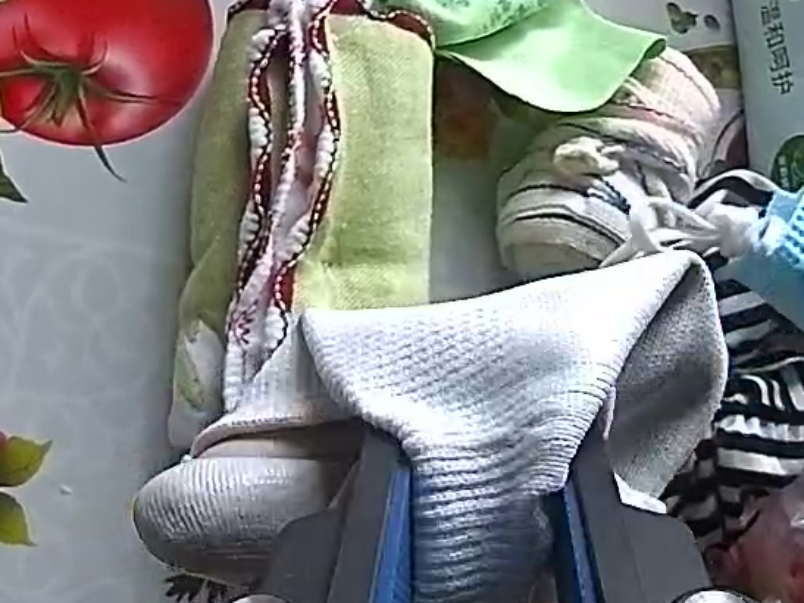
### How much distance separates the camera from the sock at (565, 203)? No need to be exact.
about 9 inches

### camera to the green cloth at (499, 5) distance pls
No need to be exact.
about 10 inches

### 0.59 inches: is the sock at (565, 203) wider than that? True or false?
true

